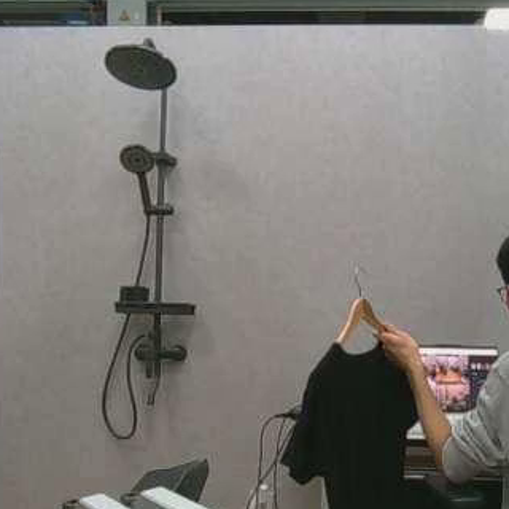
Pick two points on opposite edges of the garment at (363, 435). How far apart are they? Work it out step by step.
Physical size ~ 24.8 cm
Edge pixels: (295, 427), (404, 440)
Apparent size = sqrt((404 - 295)**2 + (440 - 427)**2) = 110 px
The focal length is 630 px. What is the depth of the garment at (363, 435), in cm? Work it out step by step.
Distance = focal length * physical size / apparent size = 630 * 24.8 / 110 = 142.0 cm
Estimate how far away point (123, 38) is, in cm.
234.0
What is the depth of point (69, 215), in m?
2.391
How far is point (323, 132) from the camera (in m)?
2.338
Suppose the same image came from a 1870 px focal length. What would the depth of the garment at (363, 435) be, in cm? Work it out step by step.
Distance = focal length * physical size / apparent size = 1870 * 24.8 / 110 = 421.6 cm
